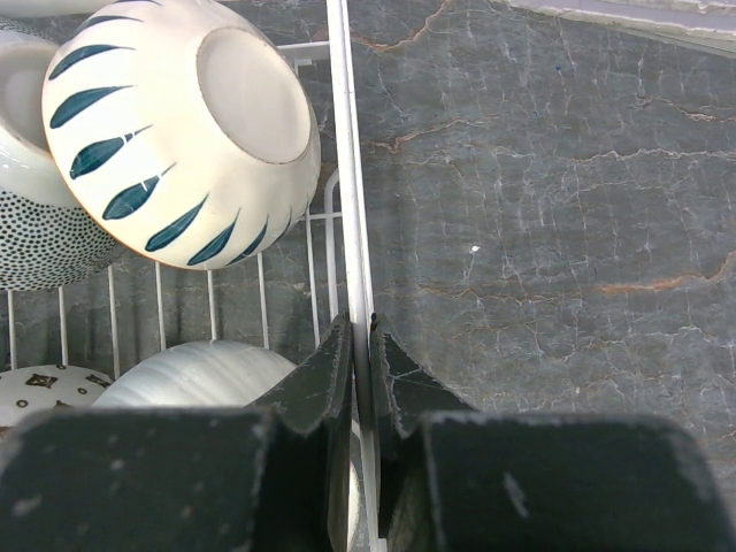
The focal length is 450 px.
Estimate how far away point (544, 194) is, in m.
0.28
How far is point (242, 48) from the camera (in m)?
0.16
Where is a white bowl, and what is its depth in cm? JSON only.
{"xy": [179, 121], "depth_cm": 14.4}
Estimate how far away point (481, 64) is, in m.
0.28
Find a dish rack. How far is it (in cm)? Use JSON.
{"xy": [357, 263], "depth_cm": 14.2}
